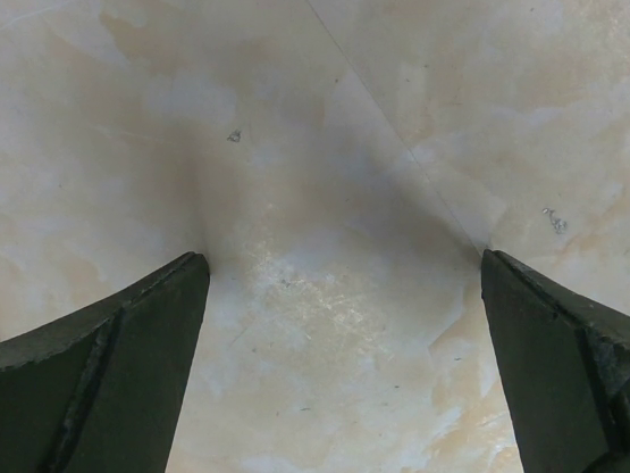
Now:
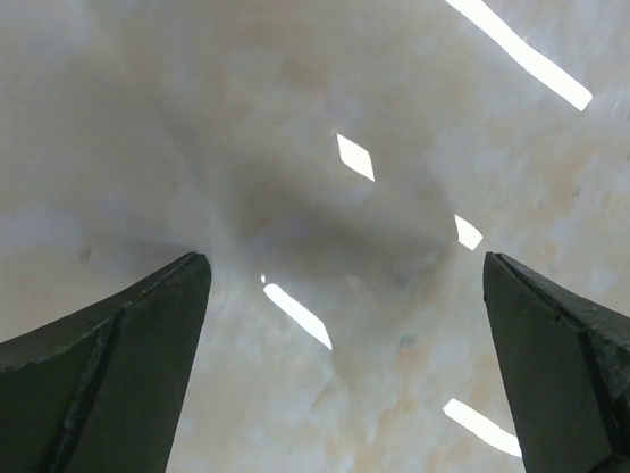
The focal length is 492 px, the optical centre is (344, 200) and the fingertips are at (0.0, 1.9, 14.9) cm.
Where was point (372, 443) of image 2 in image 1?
[484, 399]
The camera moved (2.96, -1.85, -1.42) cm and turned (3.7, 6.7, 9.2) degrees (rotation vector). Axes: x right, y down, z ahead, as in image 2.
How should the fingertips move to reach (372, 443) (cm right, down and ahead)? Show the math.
Same point in image 1: (484, 399)
Lens distortion: small
Without the rotation = (484, 399) rotated by (-3.7, -6.7, -9.2) degrees = (459, 410)
Disparity in x = 459 - 372 = 87 px
Pixels from centre = 459 - 344 = 115 px
Depth = (focal length × move right - pixels from centre × move ahead) / disparity = (492 × 2.96 - 115 × (-1.42)) / 87 = (1456.32 - (-163.3)) / 87 = 1619.62 / 87 = 18.6 cm
Right of the camera = (x - centre x) × depth / focal length = (372 - 344) × 18.6 / 492 = 1.1 cm
Down from the camera = (y - centre y) × depth / focal length = (443 - 200) × 18.6 / 492 = 9.2 cm
From the fingertips = (right, down, depth) - fingertips = (1.1, 9.2, 18.6) - (0.0, 1.9, 14.9) = (1.1, 7.3, 3.7) cm
Would closing now pinch that exact spot? no
